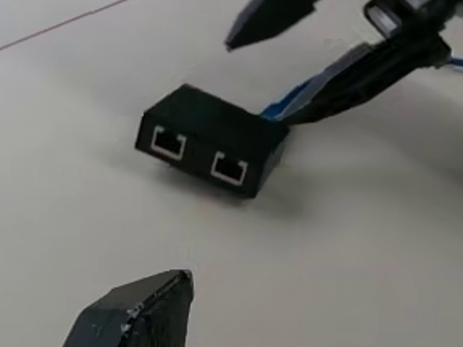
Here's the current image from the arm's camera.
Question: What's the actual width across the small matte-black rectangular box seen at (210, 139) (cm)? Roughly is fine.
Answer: 6

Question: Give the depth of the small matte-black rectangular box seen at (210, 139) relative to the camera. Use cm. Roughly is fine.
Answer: 27

